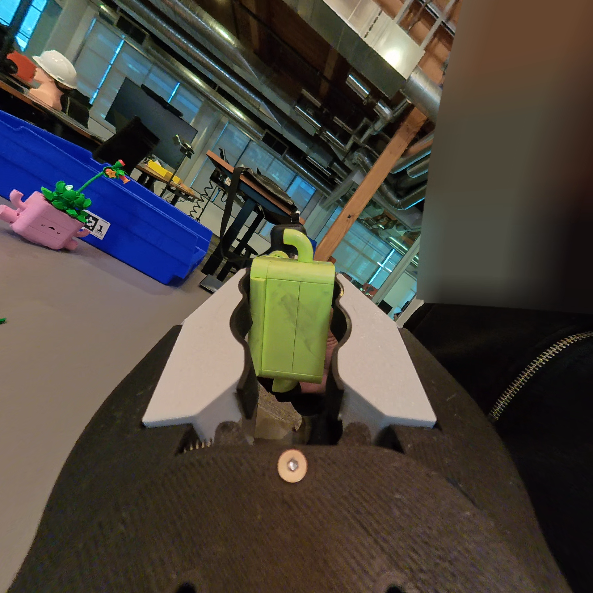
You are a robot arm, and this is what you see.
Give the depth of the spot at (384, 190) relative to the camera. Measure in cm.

392.7 centimeters

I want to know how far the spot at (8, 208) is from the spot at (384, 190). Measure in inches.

170.7 inches

